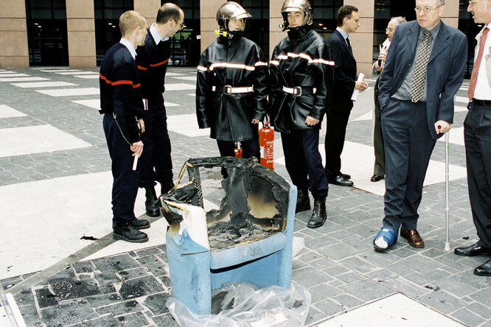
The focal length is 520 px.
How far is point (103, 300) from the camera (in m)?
3.791
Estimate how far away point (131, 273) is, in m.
4.219
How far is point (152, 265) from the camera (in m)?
4.395
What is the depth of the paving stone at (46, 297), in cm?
379.7
